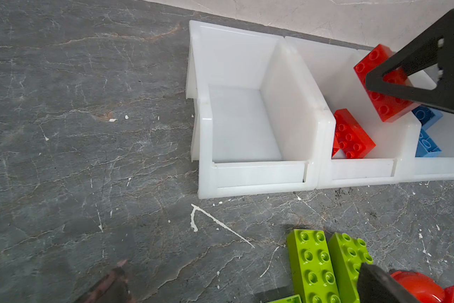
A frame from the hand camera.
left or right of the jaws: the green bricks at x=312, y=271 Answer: Right
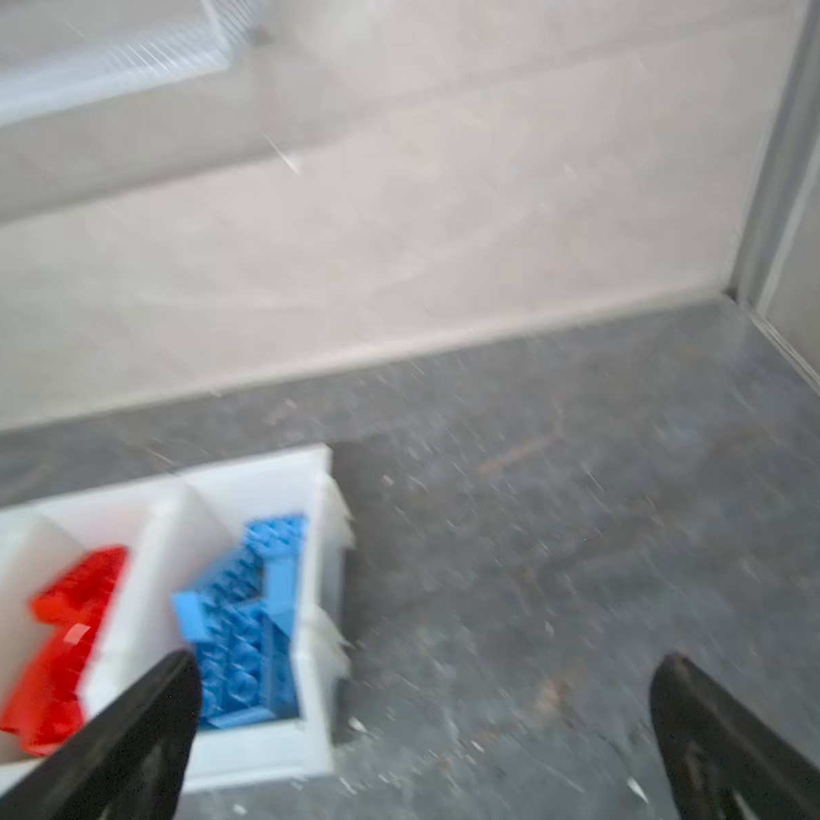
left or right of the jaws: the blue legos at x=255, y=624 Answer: Left
